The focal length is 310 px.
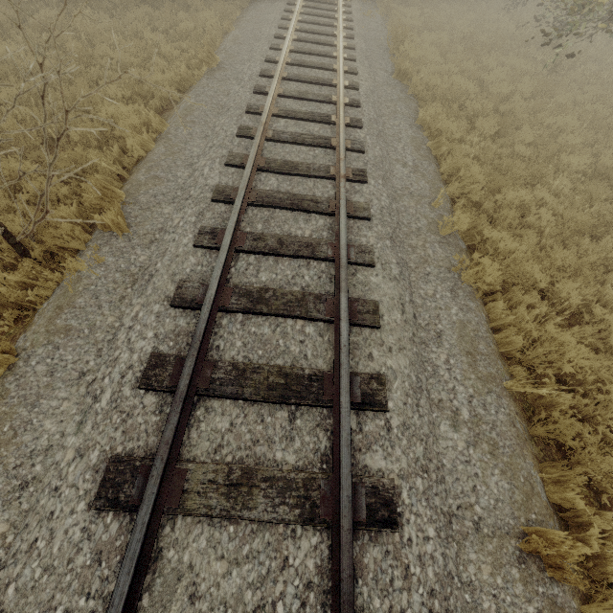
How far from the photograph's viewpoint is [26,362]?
324cm

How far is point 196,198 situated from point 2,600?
4.60 m

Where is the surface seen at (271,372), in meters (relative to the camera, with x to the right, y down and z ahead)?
(-0.37, 0.69, 3.21)

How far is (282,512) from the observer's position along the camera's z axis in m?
2.53

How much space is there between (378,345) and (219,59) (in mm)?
8792

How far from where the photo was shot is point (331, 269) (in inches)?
165

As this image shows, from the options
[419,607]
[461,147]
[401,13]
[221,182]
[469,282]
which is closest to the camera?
[419,607]

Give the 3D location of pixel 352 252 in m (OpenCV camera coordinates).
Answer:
(0.66, -0.76, 4.32)

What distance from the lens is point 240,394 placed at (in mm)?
3051

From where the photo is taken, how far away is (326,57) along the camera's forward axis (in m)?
8.77

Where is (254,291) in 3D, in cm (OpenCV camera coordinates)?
(-64, -18, 378)

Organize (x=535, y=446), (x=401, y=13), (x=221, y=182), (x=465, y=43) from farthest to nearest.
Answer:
1. (x=401, y=13)
2. (x=465, y=43)
3. (x=221, y=182)
4. (x=535, y=446)

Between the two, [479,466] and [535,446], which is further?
[535,446]

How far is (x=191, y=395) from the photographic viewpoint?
2975mm

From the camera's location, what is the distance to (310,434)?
9.70 ft

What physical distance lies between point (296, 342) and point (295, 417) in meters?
0.83

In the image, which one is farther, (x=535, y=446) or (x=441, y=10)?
(x=441, y=10)

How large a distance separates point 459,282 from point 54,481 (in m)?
5.15

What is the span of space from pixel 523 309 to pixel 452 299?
3.75 ft

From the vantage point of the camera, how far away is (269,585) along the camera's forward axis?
91.0 inches

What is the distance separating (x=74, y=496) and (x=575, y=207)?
8.98 m

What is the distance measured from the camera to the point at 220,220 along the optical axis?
4520 mm

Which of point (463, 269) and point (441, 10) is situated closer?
point (463, 269)
